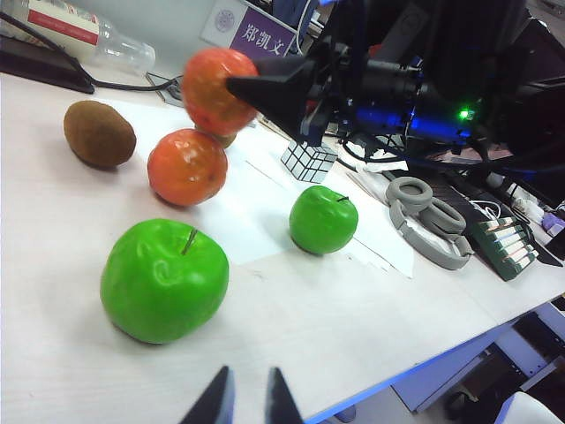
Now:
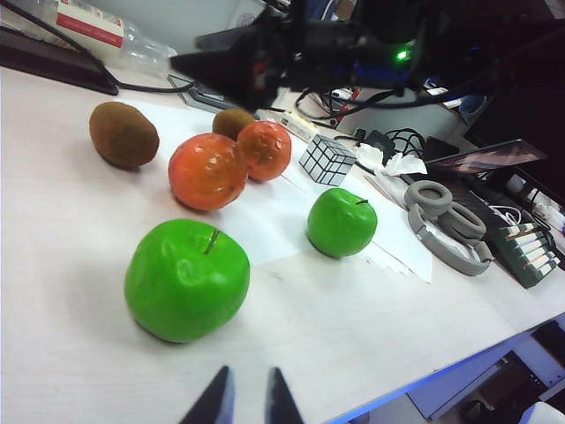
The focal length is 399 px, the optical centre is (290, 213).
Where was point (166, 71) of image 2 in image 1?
[144, 70]
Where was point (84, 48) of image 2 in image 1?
[57, 45]
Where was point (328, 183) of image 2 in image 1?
[310, 180]
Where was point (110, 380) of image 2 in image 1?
[87, 384]
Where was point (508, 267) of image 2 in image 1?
[488, 260]
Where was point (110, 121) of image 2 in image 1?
[85, 120]
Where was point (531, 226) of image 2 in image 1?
[511, 220]
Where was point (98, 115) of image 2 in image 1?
[72, 114]
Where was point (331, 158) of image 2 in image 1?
[312, 155]
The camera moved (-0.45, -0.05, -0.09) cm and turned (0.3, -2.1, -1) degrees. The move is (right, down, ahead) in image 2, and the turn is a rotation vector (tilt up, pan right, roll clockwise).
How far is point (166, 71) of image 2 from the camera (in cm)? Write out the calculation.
Match in image 1: (144, 70)
Lens distortion: small
With the camera's turn undone = (144, 70) rotated by (-0.3, 2.1, 1) degrees = (163, 72)
Shift in x = 163 - 166 = -3 px, too small to triangulate
Depth ~ 64.4 cm
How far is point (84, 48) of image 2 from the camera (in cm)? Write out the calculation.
Match in image 1: (57, 45)
Lens distortion: small
With the camera's turn undone = (57, 45) rotated by (-0.3, 2.1, 1) degrees = (80, 47)
Shift in x = 80 - 84 = -4 px, too small to triangulate
Depth ~ 52.8 cm
